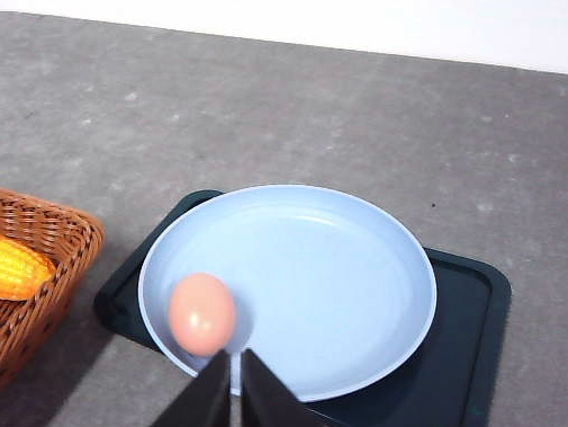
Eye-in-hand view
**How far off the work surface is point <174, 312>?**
4.0 cm

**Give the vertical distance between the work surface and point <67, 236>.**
5.0 cm

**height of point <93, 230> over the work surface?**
6.1 cm

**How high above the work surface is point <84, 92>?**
0.0 cm

